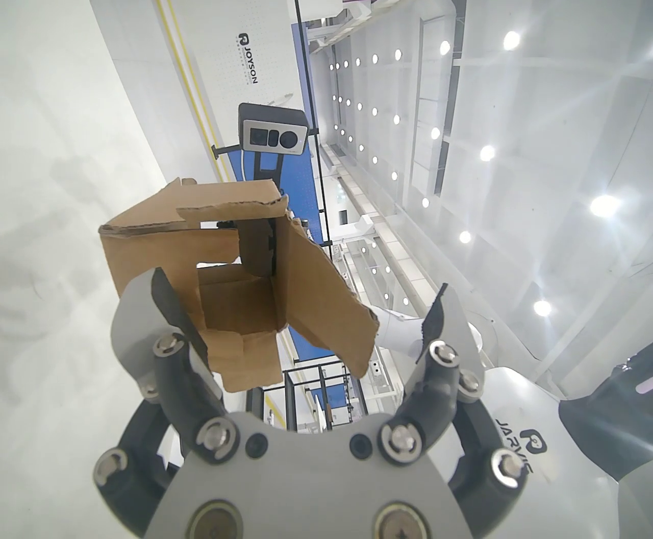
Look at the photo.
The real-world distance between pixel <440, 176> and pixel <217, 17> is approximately 4.84 m.
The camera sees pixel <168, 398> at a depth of 0.06 m.
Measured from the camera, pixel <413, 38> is 4.58 m away.
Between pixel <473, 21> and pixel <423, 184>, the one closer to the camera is pixel <473, 21>.
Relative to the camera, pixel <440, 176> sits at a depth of 5.17 m.
